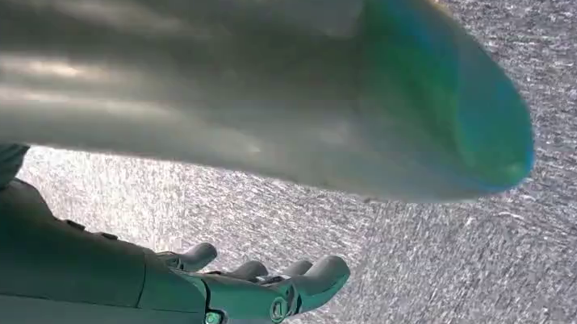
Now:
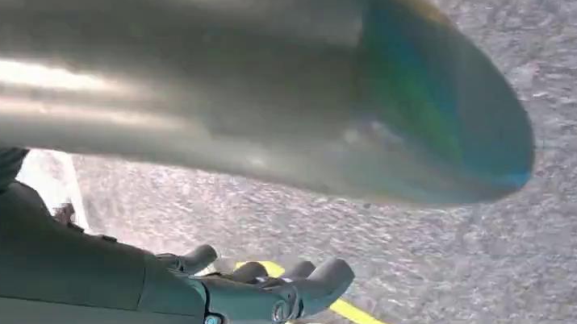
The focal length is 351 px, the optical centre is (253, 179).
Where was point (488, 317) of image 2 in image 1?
out of view
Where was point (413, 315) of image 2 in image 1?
out of view
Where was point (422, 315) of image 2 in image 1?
out of view
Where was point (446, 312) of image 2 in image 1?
out of view
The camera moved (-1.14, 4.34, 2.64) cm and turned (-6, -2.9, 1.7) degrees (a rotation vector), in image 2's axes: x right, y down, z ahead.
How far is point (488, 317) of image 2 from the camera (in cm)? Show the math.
In image 1: out of view, so can't triangulate
Depth ≈ 62.4 cm
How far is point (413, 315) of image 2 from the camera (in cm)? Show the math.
In image 1: out of view, so can't triangulate
Depth ≈ 71.6 cm
